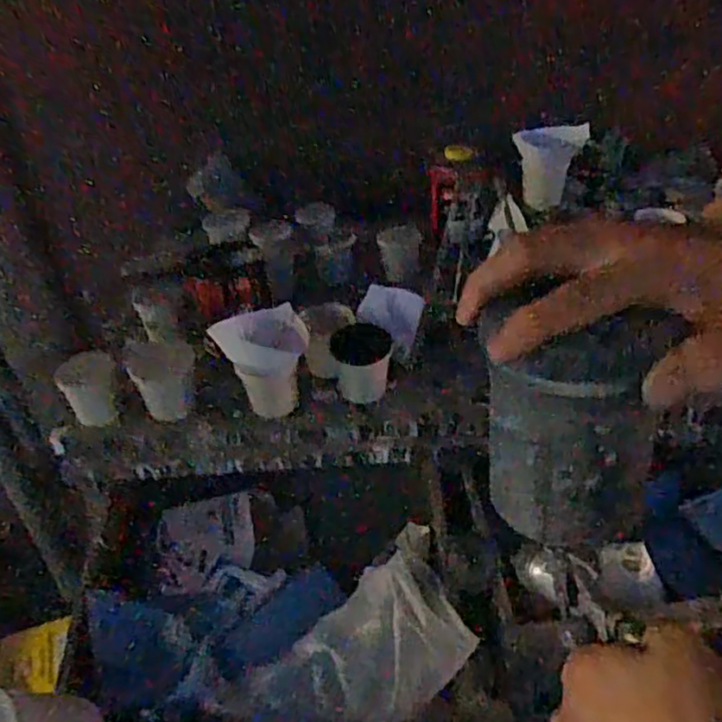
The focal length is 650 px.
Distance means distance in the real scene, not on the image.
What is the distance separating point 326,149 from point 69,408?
0.49 m

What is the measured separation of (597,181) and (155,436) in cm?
80.3

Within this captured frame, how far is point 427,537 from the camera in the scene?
2.583 ft

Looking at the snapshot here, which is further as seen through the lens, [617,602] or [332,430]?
[332,430]

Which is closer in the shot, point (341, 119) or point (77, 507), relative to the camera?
point (77, 507)

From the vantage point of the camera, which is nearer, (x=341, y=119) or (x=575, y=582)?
(x=575, y=582)

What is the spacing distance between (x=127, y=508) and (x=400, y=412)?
35.5 cm

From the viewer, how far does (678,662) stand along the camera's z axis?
0.32m

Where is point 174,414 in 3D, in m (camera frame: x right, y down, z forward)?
(-0.230, 0.067, 0.806)

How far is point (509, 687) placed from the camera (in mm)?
648

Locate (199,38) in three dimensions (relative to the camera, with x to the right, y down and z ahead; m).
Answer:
(-0.182, -0.365, 0.737)

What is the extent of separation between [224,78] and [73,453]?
495 millimetres

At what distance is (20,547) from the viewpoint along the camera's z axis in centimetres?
74.9

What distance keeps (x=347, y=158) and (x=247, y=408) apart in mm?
396

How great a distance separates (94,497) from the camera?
2.595 ft

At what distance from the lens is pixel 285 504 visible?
2.690 ft

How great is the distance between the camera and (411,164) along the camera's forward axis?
98.2 centimetres

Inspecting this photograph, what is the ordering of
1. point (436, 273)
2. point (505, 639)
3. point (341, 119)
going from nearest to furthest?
point (505, 639), point (341, 119), point (436, 273)

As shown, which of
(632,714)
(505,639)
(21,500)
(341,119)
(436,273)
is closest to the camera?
(632,714)

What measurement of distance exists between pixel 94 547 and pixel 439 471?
1.391 feet

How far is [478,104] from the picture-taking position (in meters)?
0.94

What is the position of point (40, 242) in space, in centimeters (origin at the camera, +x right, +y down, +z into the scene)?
(-38.2, -14.1, 77.5)

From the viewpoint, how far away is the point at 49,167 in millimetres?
789
